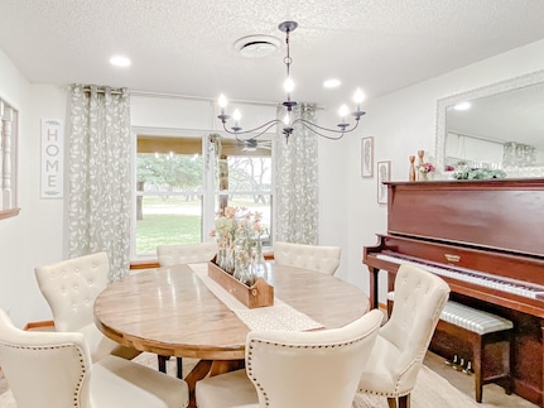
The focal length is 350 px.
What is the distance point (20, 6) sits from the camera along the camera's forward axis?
6.12 ft

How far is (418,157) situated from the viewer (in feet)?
12.0

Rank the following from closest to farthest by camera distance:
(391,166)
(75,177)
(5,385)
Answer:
1. (5,385)
2. (75,177)
3. (391,166)

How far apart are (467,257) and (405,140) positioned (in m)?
1.57

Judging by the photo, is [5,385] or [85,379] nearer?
[85,379]

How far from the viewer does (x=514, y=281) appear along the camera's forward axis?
8.07 feet

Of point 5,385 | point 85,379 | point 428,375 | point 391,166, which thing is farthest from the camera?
point 391,166

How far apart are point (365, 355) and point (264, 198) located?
3.39 m

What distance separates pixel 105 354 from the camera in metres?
1.94

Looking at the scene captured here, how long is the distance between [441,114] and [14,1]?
3473mm

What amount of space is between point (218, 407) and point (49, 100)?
3.37 m

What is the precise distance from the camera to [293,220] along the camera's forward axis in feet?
14.4

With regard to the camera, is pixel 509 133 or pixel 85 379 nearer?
pixel 85 379

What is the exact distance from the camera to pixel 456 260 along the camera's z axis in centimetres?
282

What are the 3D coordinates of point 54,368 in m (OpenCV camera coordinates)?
(-0.72, 0.54, 1.09)

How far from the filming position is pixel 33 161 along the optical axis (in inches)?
128

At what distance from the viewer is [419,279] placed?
1.98m

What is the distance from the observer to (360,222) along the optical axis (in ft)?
14.9

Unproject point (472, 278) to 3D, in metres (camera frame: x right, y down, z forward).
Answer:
(1.31, 0.49, 2.58)

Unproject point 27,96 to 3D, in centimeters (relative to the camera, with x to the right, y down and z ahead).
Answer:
(-239, -105, 313)

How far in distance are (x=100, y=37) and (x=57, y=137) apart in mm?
1509

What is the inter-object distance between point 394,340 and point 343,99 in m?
2.94

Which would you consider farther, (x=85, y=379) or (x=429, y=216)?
(x=429, y=216)
